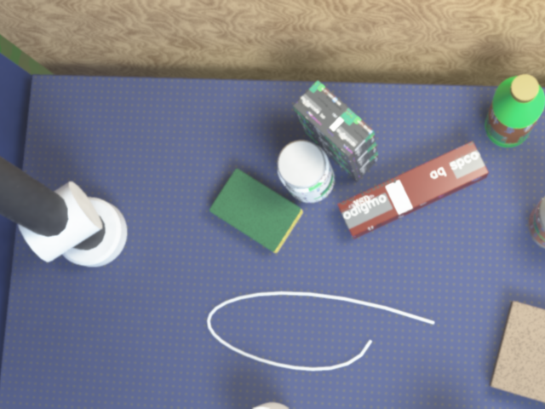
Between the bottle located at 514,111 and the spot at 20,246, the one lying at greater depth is the spot at 20,246.
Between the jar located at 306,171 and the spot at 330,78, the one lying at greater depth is the spot at 330,78.
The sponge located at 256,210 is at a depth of 118.3 centimeters.
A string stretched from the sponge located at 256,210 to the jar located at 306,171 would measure 11.9 centimeters.
